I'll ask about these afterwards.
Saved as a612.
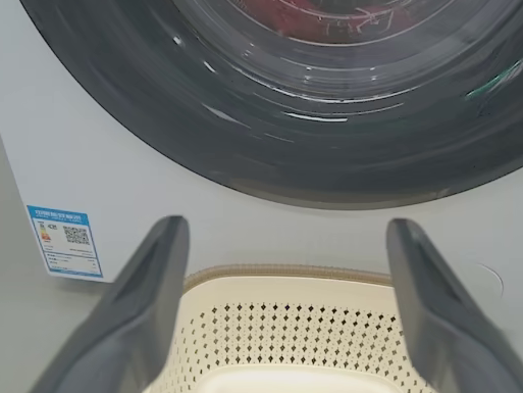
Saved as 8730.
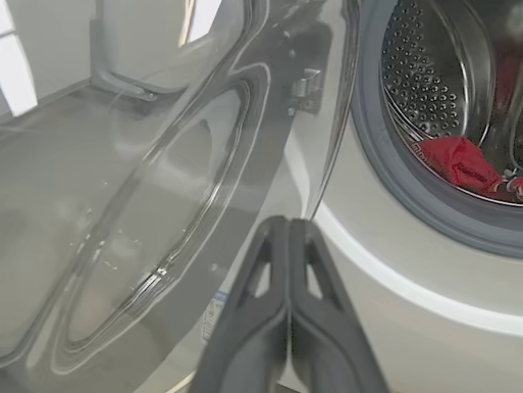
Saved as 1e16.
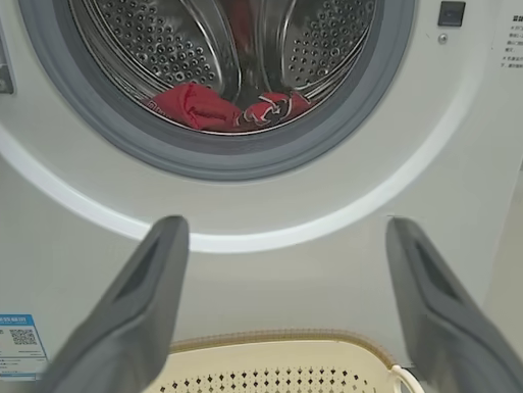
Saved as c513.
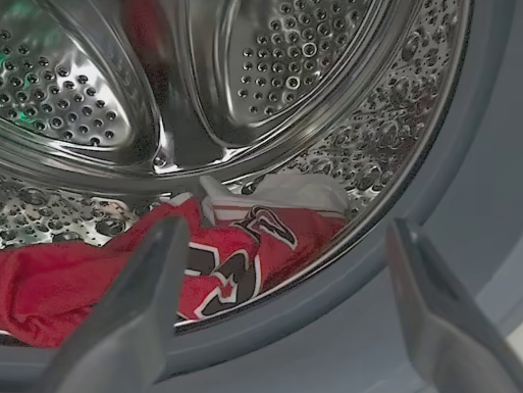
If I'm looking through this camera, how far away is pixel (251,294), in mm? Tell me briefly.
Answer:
Roughly 240 mm from the viewpoint.
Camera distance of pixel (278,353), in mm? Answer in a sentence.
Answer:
It's about 211 mm away.
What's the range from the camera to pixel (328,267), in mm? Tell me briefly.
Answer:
221 mm or so.
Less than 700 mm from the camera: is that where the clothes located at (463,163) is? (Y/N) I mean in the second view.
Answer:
Y
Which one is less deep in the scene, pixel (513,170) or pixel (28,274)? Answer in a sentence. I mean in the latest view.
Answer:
Pixel (513,170) is closer to the camera.
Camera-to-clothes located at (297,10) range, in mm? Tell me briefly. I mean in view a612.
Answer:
Maybe 401 mm.
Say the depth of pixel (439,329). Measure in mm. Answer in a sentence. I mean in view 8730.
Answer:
It's roughly 488 mm from the lens.
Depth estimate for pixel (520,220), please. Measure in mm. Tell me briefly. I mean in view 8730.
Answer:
Close to 444 mm.
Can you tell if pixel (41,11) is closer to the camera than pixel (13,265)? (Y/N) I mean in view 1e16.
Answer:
Y
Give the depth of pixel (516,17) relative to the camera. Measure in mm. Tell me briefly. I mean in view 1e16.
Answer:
Roughly 380 mm from the viewpoint.
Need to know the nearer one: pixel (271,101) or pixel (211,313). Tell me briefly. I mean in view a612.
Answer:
Pixel (271,101).
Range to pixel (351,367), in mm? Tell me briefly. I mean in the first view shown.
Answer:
Around 526 mm.
